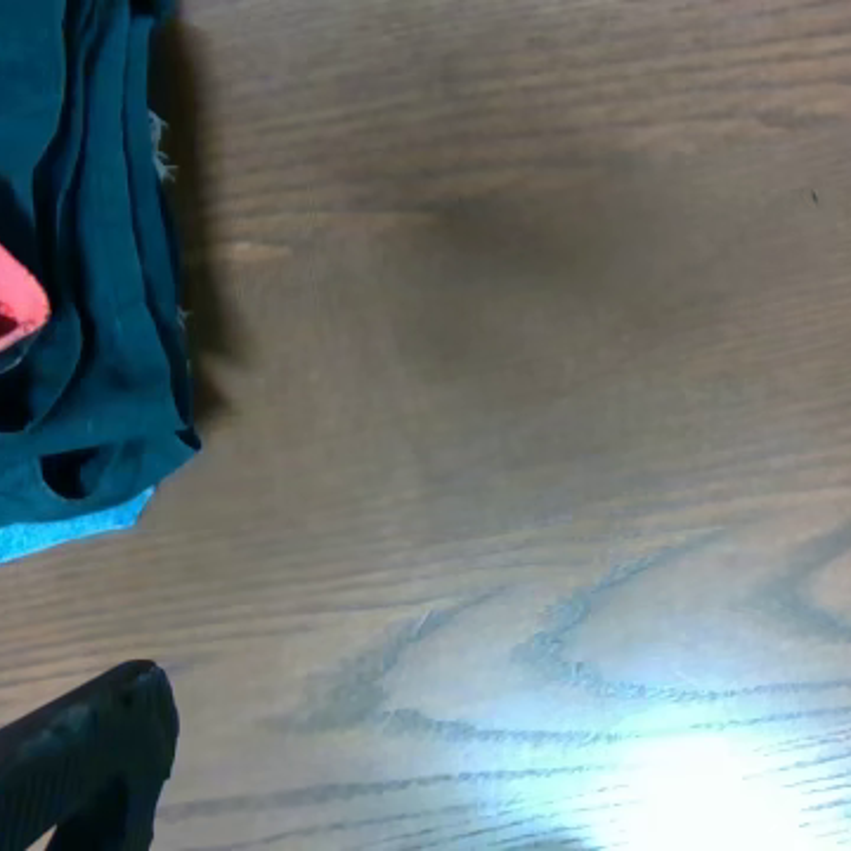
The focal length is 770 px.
depth of the black cloth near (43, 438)	27.7 centimetres
L/R offset from the gripper to the black cloth	Left: 18.0 centimetres
